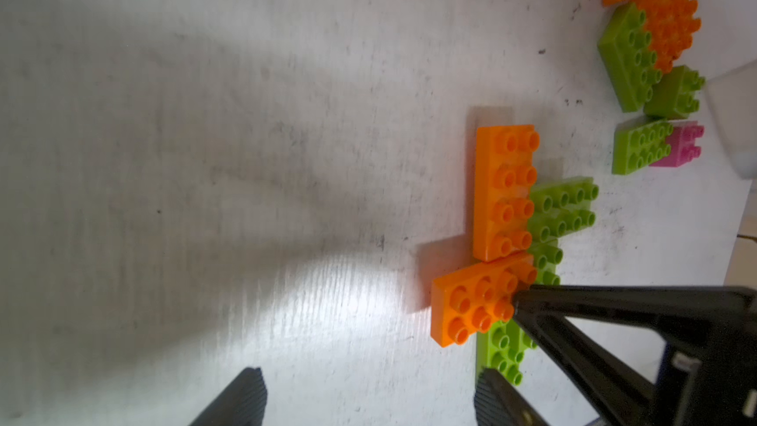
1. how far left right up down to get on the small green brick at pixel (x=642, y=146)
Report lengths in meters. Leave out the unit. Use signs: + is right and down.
+0.211, -0.031
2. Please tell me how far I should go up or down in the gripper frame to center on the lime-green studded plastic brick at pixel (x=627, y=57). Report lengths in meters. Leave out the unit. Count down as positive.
-0.089
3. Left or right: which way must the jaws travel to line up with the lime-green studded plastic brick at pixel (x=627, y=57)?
right
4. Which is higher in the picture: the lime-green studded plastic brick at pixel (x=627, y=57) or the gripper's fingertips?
the lime-green studded plastic brick at pixel (x=627, y=57)
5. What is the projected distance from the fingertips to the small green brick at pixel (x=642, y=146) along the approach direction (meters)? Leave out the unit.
0.163
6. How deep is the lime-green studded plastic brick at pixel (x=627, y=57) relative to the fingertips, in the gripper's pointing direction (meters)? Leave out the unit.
0.156
